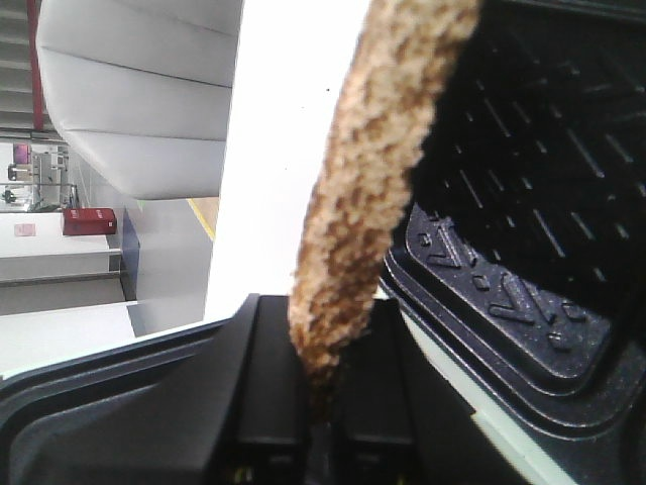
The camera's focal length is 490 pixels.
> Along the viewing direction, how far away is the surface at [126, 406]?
Looks like 2.9 in.
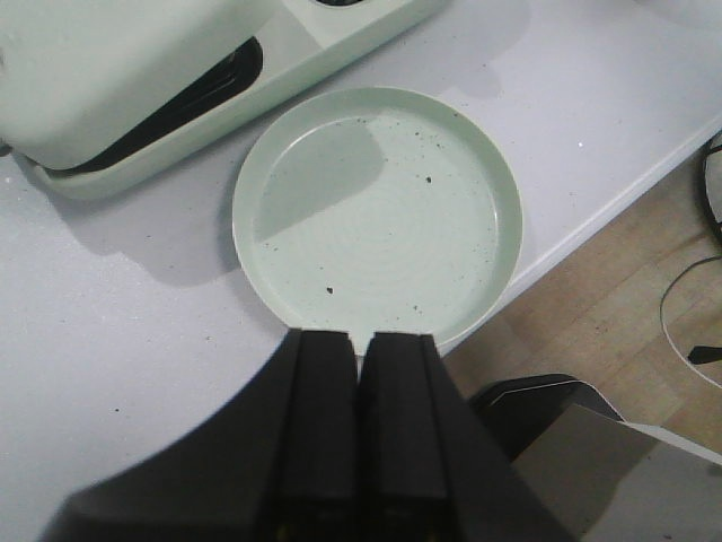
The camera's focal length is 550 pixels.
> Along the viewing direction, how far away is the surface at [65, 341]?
Looks like 13.1 in.
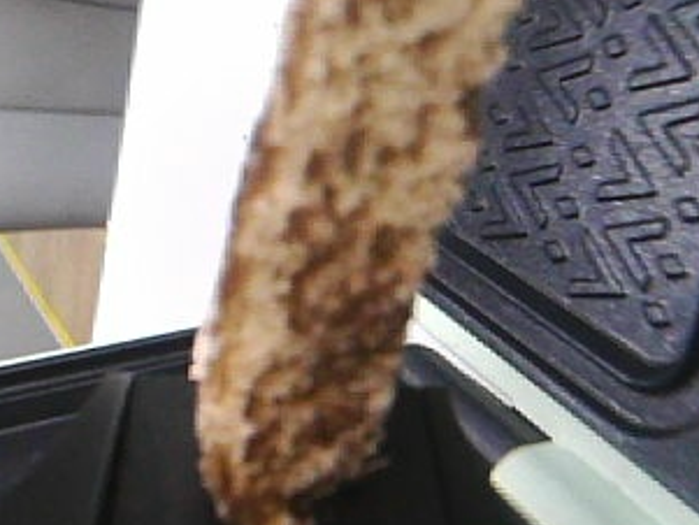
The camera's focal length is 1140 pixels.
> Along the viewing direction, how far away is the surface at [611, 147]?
Looks like 10.4 in.
